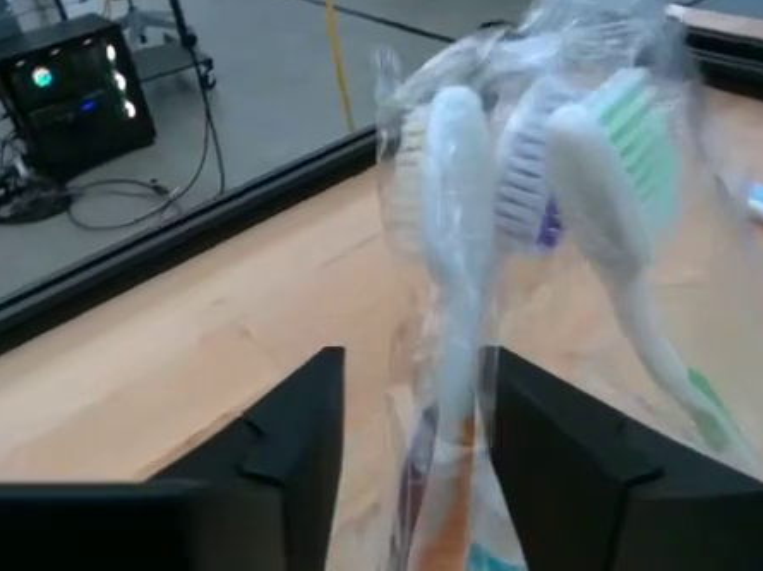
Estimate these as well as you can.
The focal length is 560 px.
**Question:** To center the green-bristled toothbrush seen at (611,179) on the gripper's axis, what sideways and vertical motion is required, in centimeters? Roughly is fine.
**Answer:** 4 cm right and 4 cm up

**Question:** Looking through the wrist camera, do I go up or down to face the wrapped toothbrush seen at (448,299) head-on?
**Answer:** up

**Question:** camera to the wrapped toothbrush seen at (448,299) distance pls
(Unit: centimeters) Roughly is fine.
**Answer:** 10 cm

